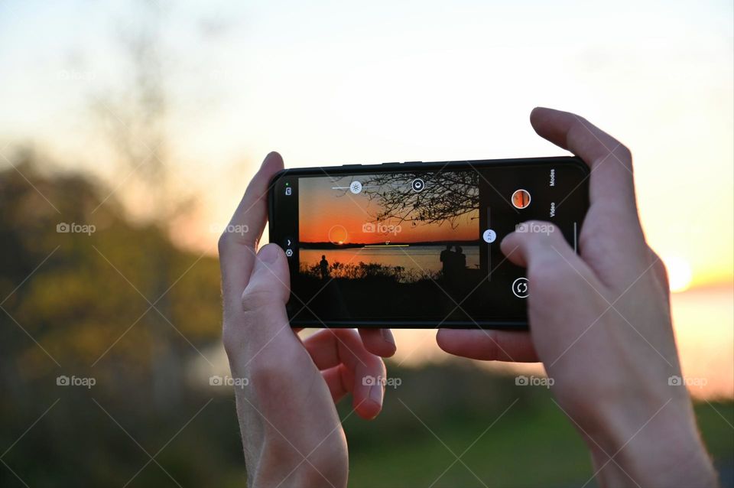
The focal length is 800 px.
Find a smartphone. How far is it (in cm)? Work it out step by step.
Location: (417, 239)
Endpoints: (287, 255), (585, 214)
Size in pixels = √((585 - 287)² + (255 - 214)²) = 301 px
Real size ≈ 15.3 cm
Distance = focal length · real size / size in pixels = 800 · 15.3 / 301 = 40.7 cm
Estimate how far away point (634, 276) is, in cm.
33.5
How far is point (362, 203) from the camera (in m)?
0.410
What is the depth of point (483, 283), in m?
0.398
